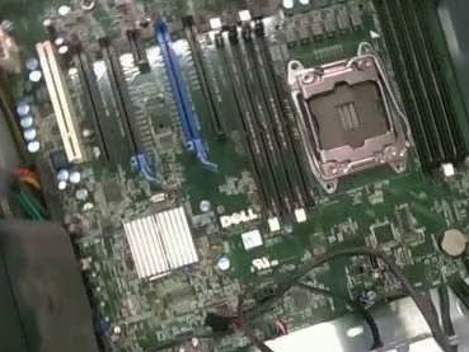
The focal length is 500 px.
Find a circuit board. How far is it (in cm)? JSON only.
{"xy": [168, 104], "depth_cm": 36.8}
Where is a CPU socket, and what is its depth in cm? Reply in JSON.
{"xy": [351, 121], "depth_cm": 37.8}
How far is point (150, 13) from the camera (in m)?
0.369
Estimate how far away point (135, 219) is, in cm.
36.4
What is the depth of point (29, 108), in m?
0.358
